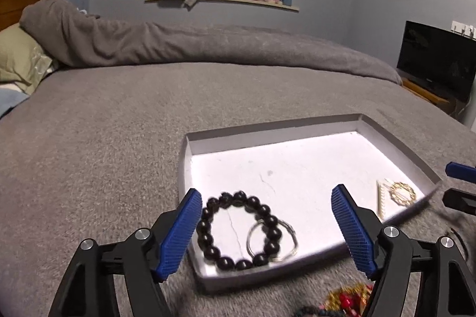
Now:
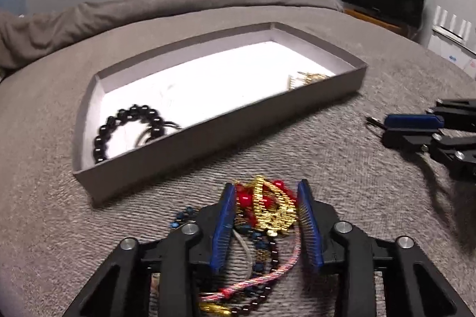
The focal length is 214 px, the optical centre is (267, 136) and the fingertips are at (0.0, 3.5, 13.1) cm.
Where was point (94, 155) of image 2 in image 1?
[202, 245]
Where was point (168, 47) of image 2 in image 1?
[264, 126]
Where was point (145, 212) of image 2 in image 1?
[265, 307]
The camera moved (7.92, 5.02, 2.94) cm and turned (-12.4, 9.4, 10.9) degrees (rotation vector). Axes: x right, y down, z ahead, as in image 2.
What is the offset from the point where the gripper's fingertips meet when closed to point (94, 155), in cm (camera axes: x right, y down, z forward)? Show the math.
Same point in image 1: (202, 245)
Lens distortion: too large to triangulate
Estimated depth ≈ 13.6 cm
Right of the camera ≈ -14.8 cm
Down from the camera ≈ 1.7 cm
From the fingertips = (right, down, depth) - fingertips = (-14.8, 1.7, 13.6) - (0.0, 3.5, 13.1) = (-14.8, -1.8, 0.5) cm
If I closed now, would that point be between the fingertips? no
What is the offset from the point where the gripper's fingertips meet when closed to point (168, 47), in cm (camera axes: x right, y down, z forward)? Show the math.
Same point in image 1: (264, 126)
Lens distortion: too large to triangulate
Estimated depth ≈ 25.2 cm
Right of the camera ≈ -13.6 cm
Down from the camera ≈ -12.1 cm
From the fingertips = (right, down, depth) - fingertips = (-13.6, -12.1, 25.2) - (0.0, 3.5, 13.1) = (-13.6, -15.6, 12.1) cm
If I closed now, would that point be between the fingertips? no
